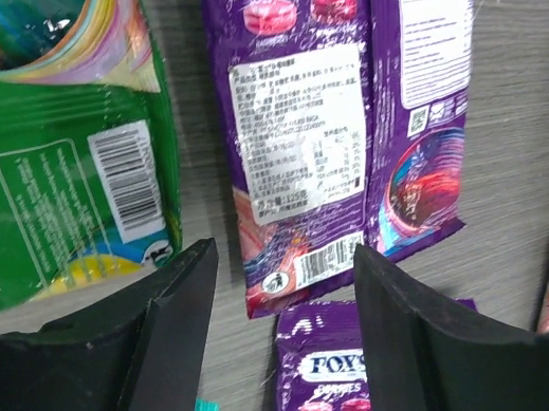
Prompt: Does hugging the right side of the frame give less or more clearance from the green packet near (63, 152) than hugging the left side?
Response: More.

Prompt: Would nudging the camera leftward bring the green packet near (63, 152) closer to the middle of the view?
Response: Yes.

